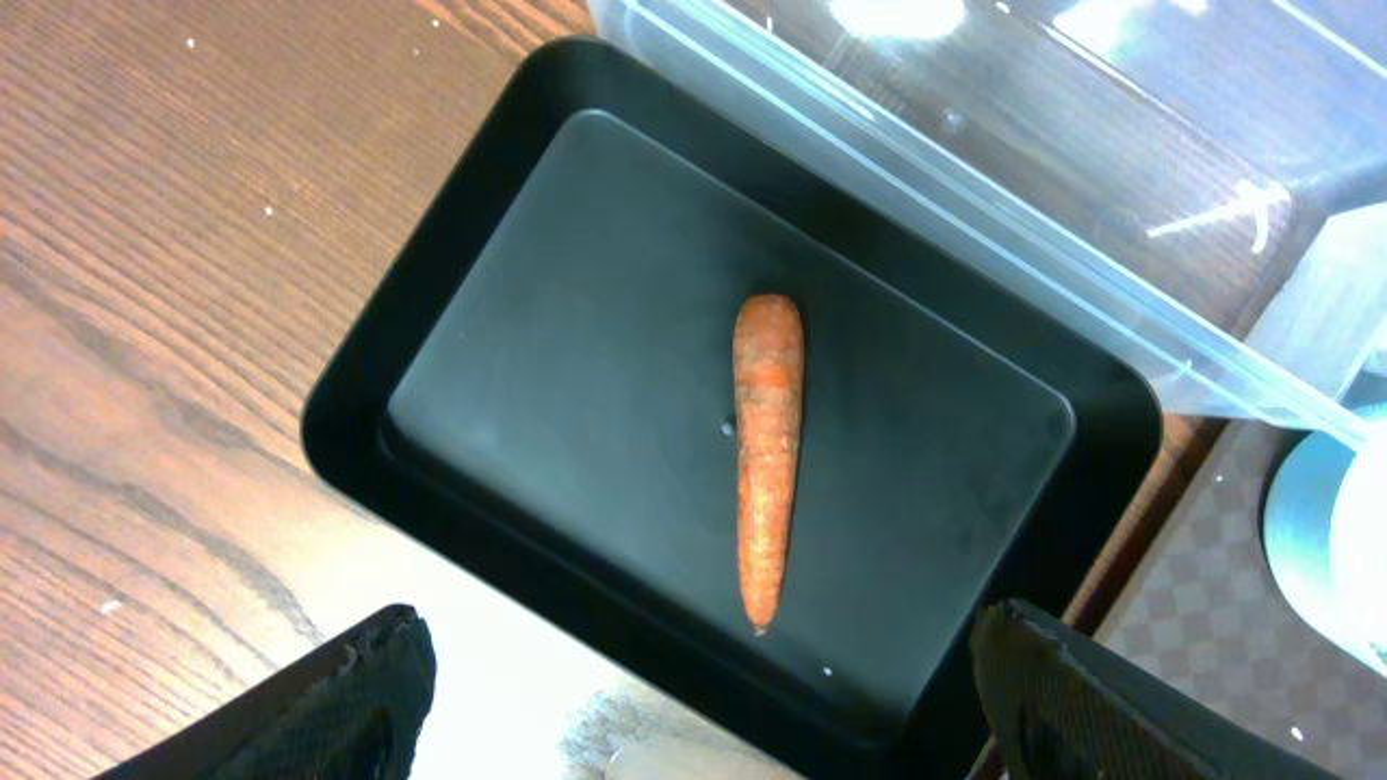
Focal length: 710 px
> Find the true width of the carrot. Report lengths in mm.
approx. 21 mm
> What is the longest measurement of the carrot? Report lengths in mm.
approx. 128 mm
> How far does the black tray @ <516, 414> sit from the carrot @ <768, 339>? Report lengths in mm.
approx. 106 mm
